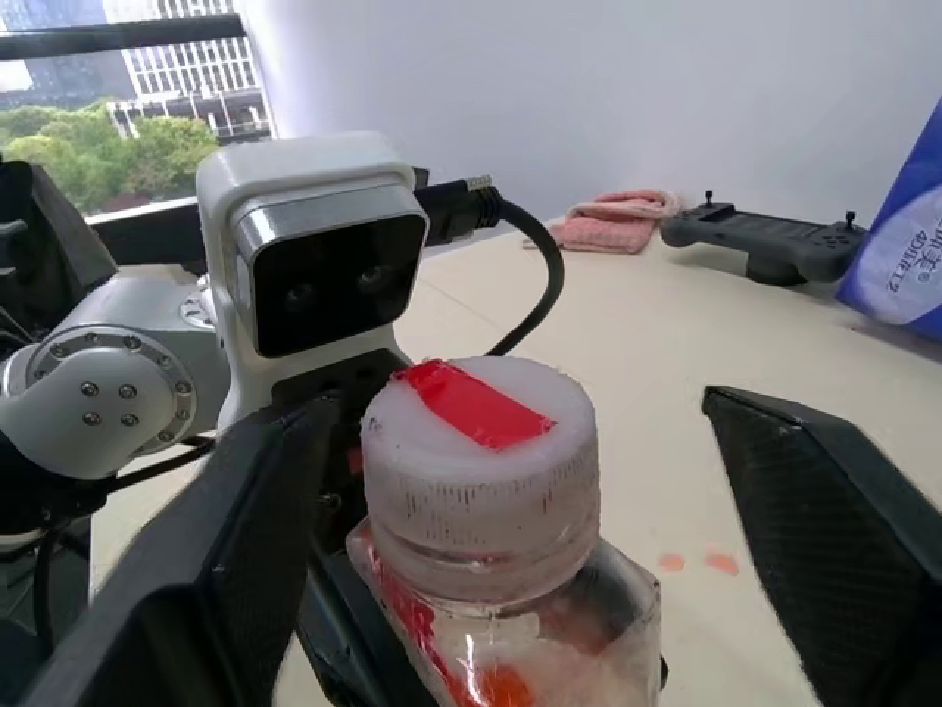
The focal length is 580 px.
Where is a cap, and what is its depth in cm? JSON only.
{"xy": [479, 444], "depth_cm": 9.4}
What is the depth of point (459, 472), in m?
0.089
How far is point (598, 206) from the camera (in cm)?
84.8
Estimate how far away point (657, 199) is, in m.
0.842
